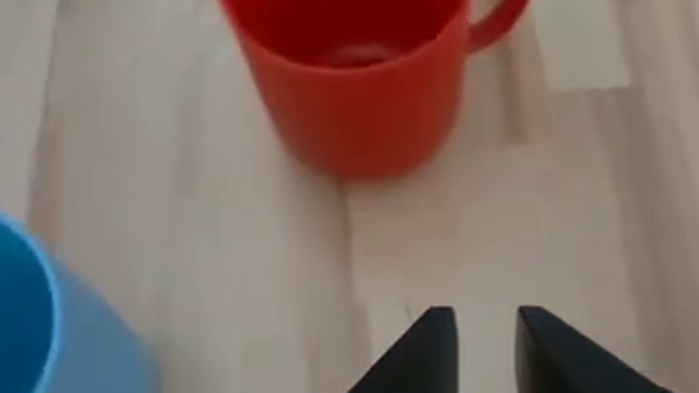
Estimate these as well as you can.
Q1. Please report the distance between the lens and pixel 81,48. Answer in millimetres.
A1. 338 mm

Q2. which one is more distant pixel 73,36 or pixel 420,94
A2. Pixel 73,36

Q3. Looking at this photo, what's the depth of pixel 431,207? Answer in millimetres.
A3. 285 mm

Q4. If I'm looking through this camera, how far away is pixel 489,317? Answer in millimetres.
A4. 262 mm

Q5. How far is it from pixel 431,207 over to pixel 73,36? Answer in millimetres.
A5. 194 mm

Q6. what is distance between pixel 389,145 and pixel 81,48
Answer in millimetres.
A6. 170 mm

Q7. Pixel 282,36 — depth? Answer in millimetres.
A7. 285 mm

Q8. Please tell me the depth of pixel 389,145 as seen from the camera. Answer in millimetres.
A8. 259 mm

